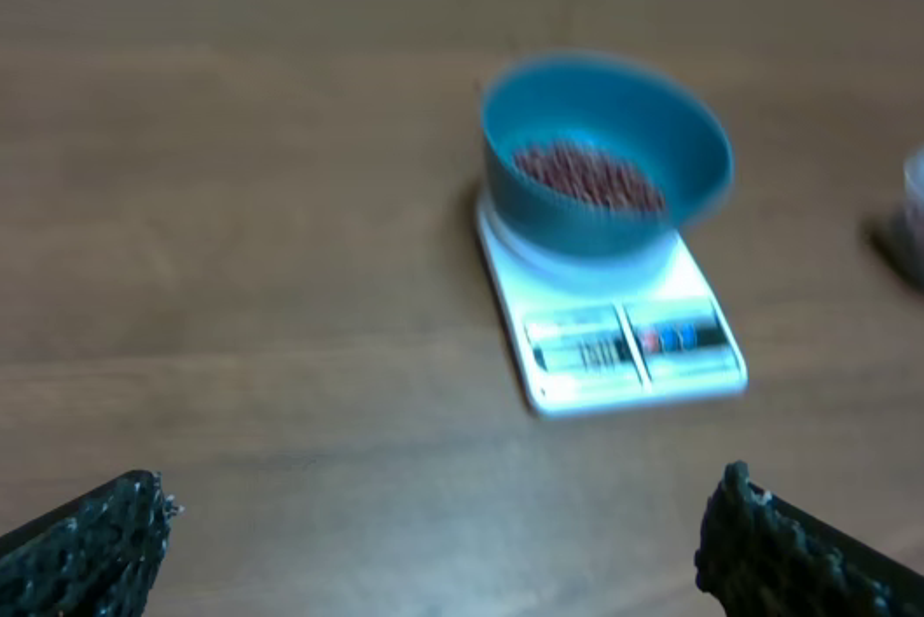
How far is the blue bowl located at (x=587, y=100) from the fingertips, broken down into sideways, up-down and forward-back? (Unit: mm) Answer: 111 millimeters right; 21 millimeters up; 390 millimeters forward
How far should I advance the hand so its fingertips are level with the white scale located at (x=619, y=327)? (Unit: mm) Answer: Approximately 261 millimeters
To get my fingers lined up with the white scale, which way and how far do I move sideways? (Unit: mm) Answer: 117 millimeters right
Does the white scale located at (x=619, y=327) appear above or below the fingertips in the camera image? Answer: Above
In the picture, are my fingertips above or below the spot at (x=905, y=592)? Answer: Above
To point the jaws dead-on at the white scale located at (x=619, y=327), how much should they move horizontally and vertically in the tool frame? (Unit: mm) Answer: 117 millimeters right; 108 millimeters down
